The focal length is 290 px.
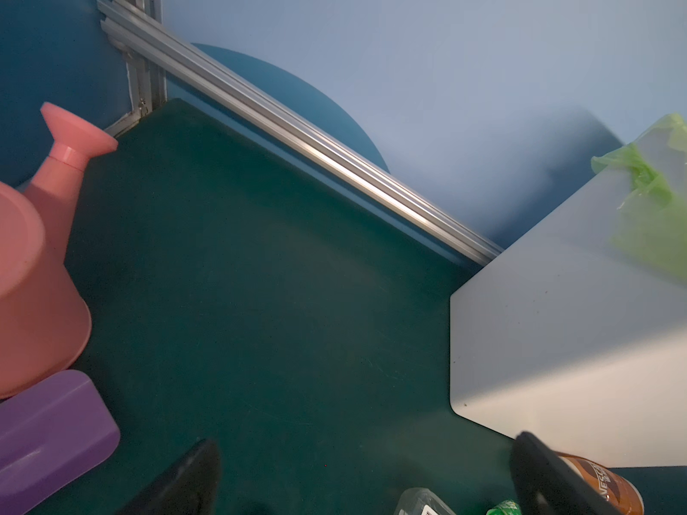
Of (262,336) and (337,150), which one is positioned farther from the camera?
(337,150)

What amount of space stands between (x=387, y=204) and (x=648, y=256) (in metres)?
0.29

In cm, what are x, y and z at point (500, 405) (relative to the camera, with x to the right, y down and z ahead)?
(18.3, 16.1, 31.3)

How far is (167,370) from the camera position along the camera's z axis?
0.27m

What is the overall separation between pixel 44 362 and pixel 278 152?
35.5 centimetres

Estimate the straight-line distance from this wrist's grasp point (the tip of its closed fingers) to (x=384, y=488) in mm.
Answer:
254

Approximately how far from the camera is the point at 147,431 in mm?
237

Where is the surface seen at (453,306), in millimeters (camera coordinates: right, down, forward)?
(176, 75, 444)

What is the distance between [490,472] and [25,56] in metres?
0.65

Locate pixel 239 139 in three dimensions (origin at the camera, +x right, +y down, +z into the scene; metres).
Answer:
(-0.154, -0.163, 0.455)

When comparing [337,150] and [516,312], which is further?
[337,150]

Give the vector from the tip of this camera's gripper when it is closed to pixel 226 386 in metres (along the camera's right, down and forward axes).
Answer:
(-0.116, 0.058, 0.185)

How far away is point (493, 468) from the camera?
0.34m

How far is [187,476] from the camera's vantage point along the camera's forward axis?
76mm

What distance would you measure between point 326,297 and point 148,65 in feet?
1.14

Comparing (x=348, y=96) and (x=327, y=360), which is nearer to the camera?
(x=327, y=360)

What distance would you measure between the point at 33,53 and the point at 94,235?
0.551 ft

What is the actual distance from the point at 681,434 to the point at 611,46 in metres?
0.37

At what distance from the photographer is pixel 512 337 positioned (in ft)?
1.02

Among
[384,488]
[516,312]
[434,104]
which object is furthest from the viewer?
[434,104]

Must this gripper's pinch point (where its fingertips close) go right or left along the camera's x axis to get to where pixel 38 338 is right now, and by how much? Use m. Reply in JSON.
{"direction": "left", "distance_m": 0.199}

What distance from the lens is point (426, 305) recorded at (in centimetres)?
43.9

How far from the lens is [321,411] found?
29.7cm

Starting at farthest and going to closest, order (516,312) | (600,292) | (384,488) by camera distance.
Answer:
1. (516,312)
2. (384,488)
3. (600,292)

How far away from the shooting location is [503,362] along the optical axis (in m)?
0.31

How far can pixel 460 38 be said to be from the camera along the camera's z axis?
0.32 m

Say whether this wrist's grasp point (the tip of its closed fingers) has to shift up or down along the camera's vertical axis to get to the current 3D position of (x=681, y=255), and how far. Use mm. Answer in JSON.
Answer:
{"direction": "up", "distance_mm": 59}
